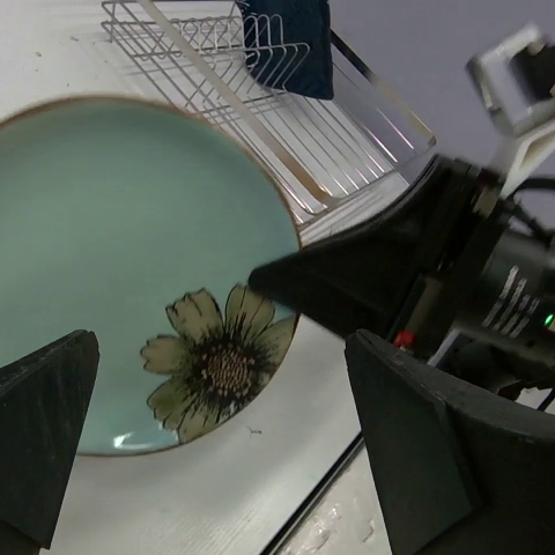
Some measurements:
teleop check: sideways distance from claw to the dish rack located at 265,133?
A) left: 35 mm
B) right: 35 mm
B)
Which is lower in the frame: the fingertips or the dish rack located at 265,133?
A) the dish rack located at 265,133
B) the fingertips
B)
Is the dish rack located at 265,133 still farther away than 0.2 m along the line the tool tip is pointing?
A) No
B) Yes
B)
